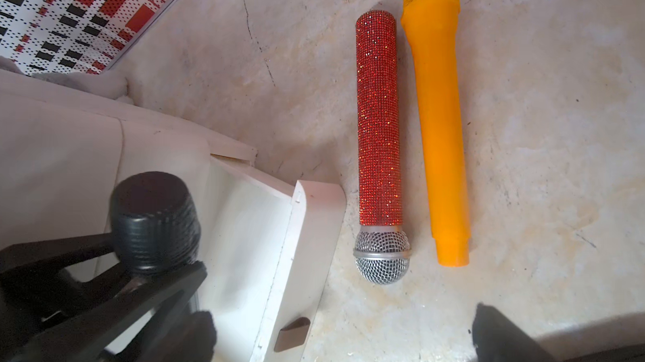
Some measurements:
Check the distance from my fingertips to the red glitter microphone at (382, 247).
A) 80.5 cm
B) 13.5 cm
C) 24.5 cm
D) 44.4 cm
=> B
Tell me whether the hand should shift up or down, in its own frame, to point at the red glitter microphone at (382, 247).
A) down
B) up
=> A
